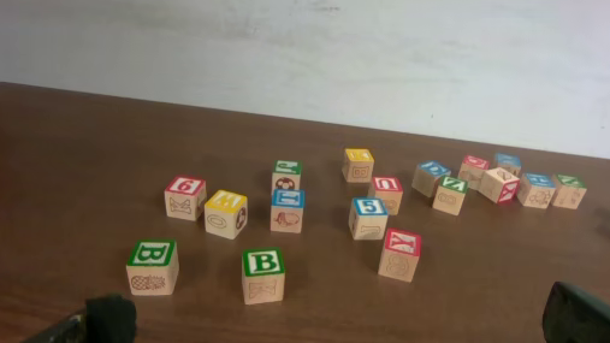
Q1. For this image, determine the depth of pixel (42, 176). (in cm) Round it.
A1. The depth is 43 centimetres.

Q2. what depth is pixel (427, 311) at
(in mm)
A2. I'd estimate 309 millimetres.

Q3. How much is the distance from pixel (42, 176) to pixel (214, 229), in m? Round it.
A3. The distance is about 0.21 metres.

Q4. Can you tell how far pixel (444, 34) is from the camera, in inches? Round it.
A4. About 21 inches.

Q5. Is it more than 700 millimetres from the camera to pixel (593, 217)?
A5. No.

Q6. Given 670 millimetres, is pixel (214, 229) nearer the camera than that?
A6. Yes.

